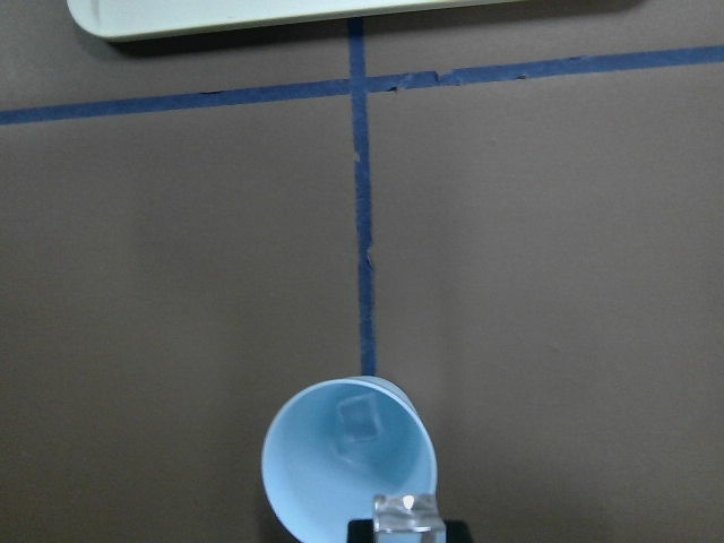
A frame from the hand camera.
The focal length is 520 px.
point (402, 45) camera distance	0.322 metres
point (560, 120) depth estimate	0.308 metres
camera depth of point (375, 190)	0.320 metres
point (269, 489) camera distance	0.233 metres
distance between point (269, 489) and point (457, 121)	0.227 metres
